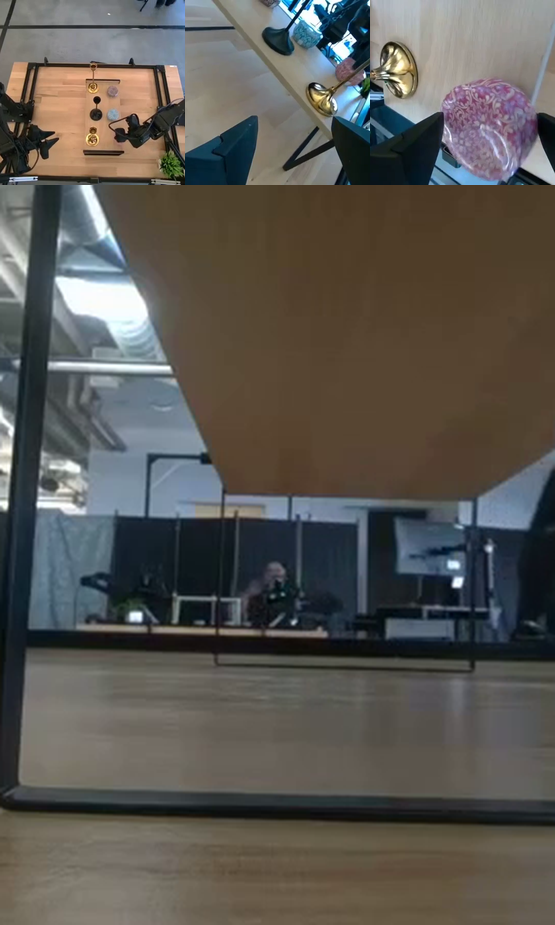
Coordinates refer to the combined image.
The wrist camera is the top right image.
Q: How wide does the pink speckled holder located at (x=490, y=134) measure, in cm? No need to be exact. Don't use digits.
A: Six centimetres
